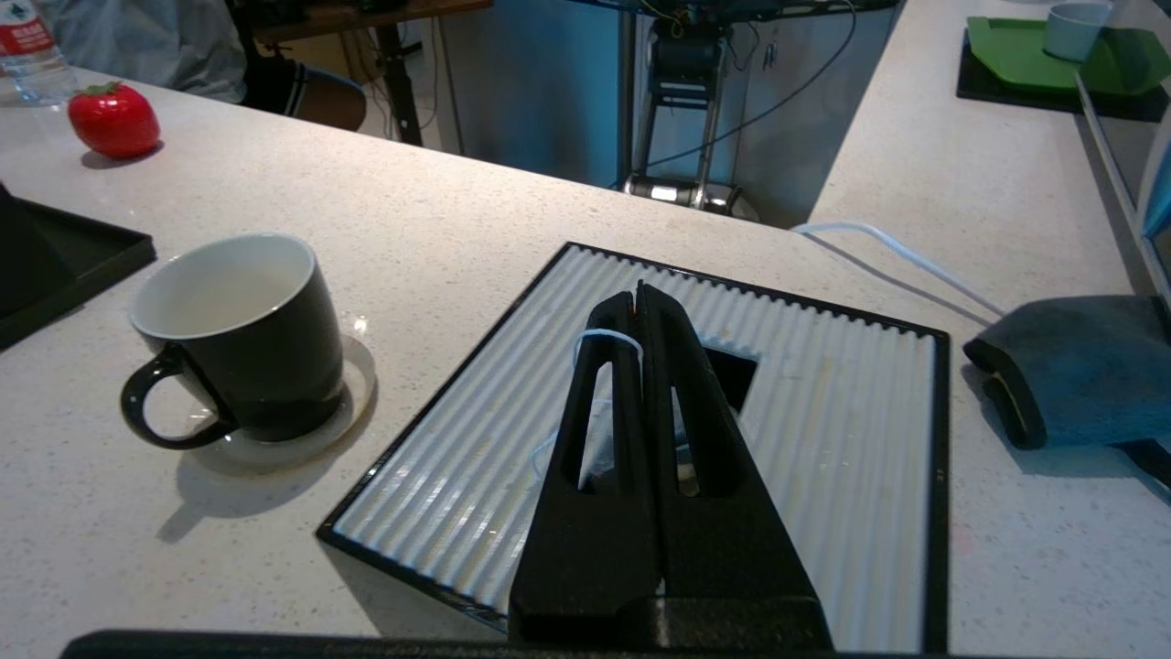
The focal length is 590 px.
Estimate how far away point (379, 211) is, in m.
0.538
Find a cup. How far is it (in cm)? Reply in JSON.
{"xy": [238, 341], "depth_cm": 28.1}
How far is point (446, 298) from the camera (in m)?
0.443
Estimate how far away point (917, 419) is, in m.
0.151
